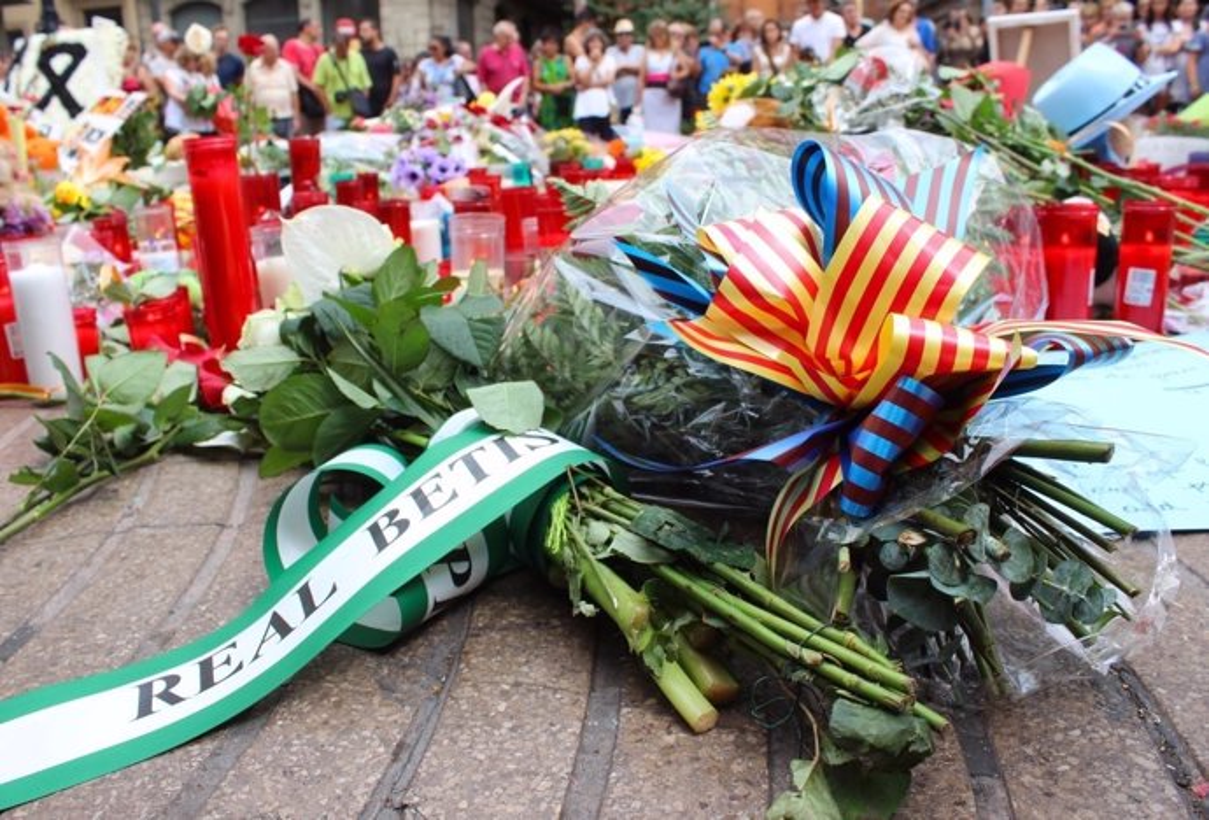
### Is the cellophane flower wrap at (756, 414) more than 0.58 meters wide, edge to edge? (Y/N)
N

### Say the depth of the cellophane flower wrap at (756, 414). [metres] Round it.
about 1.11 meters

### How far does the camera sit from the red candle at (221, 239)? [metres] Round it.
about 1.60 meters

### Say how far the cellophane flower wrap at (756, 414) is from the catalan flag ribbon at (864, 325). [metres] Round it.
about 0.13 meters

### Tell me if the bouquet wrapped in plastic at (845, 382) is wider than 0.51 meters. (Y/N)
N

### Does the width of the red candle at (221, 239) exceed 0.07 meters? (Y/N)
N

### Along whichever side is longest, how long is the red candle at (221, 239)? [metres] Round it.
about 0.22 meters

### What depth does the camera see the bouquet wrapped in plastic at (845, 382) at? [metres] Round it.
about 1.01 meters

